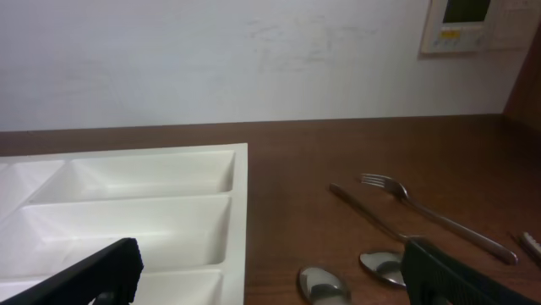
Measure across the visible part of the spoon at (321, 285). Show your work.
Physical size ≈ 4.6 cm
Edge pixels: (299, 285), (346, 285)
Size in the image = 346 - 299 = 47 px
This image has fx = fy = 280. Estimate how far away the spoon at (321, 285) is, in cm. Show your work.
Depth = focal length * physical size / size in the image = 280 * 4.6 / 47 = 27.4 cm
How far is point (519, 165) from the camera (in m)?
0.440
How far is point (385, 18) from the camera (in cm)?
51.9
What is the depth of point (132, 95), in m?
0.595
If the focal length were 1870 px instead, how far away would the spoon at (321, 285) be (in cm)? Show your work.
Depth = focal length * physical size / size in the image = 1870 * 4.6 / 47 = 183.0 cm
